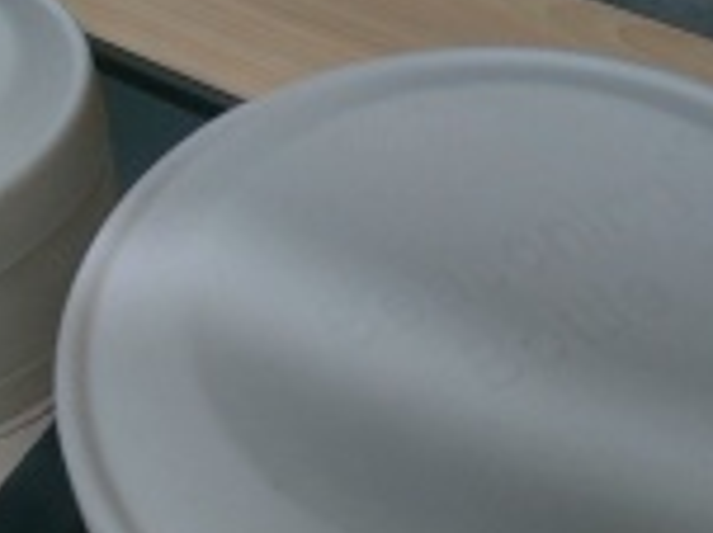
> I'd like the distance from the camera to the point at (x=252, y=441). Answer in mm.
61 mm
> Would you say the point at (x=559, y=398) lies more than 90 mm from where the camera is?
nope
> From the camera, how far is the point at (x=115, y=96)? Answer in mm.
337 mm
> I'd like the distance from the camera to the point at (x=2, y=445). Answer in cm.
13.1 cm
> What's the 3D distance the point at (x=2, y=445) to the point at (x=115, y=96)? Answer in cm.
22.2 cm
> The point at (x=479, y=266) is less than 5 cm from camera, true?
nope
